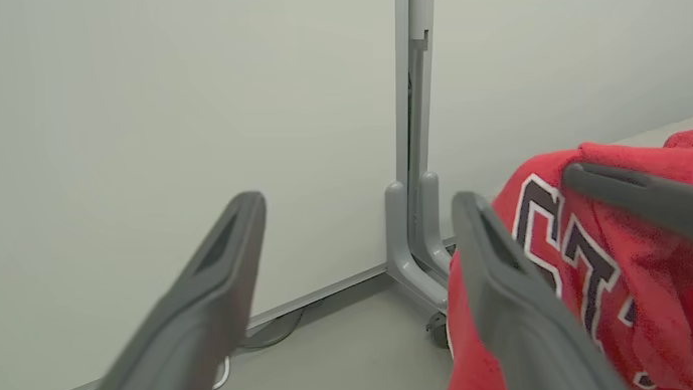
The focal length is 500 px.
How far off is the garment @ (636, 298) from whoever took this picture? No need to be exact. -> 16 centimetres
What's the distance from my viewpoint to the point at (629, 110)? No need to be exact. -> 114 centimetres
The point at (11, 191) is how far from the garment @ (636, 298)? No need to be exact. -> 64 centimetres
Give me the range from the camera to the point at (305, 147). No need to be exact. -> 75 centimetres
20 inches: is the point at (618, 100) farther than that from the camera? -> yep
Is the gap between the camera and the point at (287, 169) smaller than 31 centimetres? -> nope
